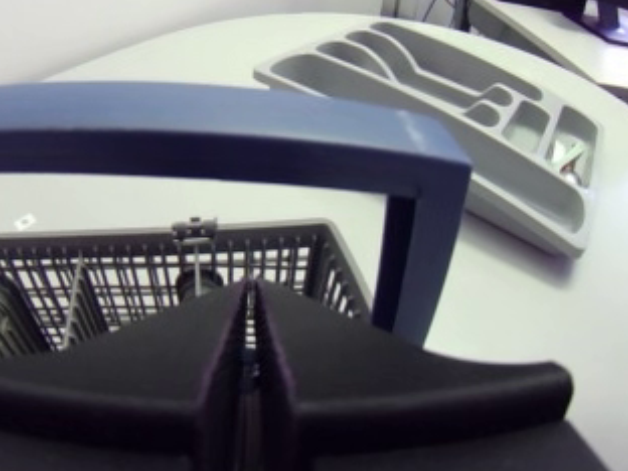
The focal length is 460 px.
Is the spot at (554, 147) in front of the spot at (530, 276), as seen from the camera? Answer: Nope.
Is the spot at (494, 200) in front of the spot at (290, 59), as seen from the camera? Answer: Yep.
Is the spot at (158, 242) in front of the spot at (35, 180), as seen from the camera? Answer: Yep.
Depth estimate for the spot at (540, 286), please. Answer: About 33.9 cm.
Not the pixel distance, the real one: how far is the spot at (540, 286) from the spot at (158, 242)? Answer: Estimated: 30.0 cm.
